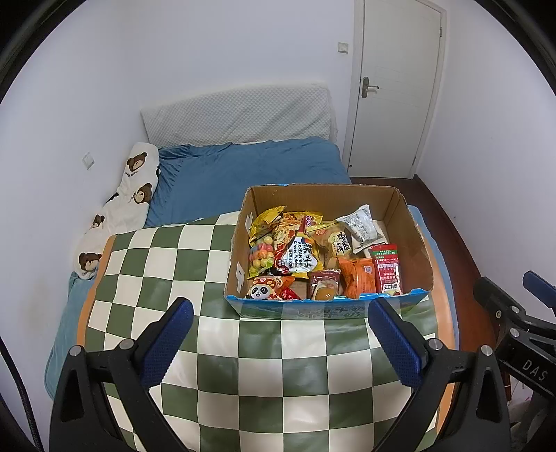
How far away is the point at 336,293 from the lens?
1.096 ft

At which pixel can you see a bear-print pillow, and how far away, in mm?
[121,205], 971 mm

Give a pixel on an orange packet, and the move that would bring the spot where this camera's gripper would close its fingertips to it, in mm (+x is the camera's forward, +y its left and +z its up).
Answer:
(358, 278), offset (222, -140, -40)

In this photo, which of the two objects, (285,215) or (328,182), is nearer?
(285,215)

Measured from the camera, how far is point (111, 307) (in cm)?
34.4

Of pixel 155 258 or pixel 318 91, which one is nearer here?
pixel 155 258

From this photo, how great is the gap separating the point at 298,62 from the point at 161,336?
1645 millimetres

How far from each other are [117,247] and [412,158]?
2.36 m

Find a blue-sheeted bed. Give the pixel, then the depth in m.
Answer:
(243,174), 1.227 m

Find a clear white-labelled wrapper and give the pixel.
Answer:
(359, 227)

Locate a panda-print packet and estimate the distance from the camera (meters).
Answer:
(264,290), 0.339 meters

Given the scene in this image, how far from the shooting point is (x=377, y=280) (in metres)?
0.36

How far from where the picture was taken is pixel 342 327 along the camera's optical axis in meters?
0.34

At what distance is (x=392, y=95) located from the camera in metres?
1.27

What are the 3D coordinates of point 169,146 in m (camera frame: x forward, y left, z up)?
(1.469, 0.896, 0.734)

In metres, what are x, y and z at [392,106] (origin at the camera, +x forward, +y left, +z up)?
(1.353, -0.948, 1.080)

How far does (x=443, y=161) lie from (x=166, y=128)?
2.37 meters

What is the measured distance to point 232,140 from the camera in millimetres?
1509

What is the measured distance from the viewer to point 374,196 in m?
0.42

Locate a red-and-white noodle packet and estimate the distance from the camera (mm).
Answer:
(300,256), 396 mm

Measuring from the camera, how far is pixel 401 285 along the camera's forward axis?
1.155ft

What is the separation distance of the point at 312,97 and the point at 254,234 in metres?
1.35

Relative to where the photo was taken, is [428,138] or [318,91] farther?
[428,138]
